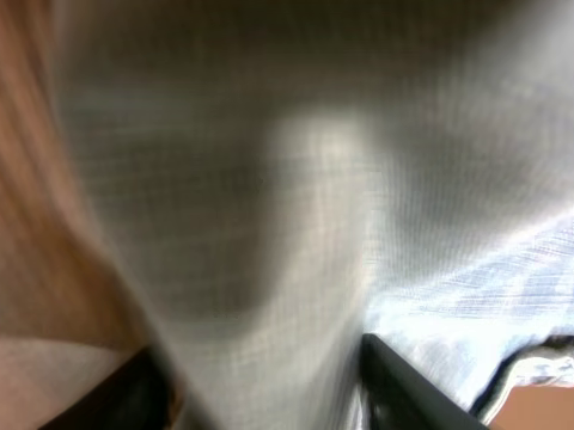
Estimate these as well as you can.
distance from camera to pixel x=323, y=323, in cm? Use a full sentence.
From where the picture was taken, pixel x=323, y=323 is about 8.2 centimeters away.
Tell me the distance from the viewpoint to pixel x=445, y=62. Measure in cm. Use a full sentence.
The camera sees pixel x=445, y=62 at a depth of 6.3 centimeters.
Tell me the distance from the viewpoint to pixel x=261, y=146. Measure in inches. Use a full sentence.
The camera sees pixel x=261, y=146 at a depth of 2.5 inches.
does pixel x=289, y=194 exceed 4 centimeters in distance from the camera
yes
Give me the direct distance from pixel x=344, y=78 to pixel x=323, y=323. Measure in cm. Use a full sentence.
From pixel x=344, y=78 to pixel x=323, y=323 it is 4.9 centimeters.
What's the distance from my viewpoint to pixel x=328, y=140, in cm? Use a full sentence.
The distance from the camera to pixel x=328, y=140 is 6.8 centimeters.
